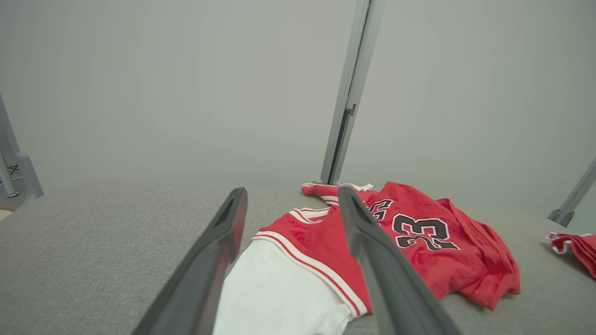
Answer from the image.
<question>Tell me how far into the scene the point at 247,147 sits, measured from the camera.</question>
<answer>Around 70.5 centimetres.</answer>
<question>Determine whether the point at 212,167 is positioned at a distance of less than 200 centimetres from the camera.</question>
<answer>Yep.</answer>
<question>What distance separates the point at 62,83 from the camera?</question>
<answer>Around 57.2 centimetres.</answer>
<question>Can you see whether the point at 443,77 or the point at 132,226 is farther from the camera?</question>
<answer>The point at 443,77.</answer>
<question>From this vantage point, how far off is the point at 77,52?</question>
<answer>Around 54.5 centimetres.</answer>
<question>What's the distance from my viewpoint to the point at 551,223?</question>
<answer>Around 48.1 centimetres.</answer>
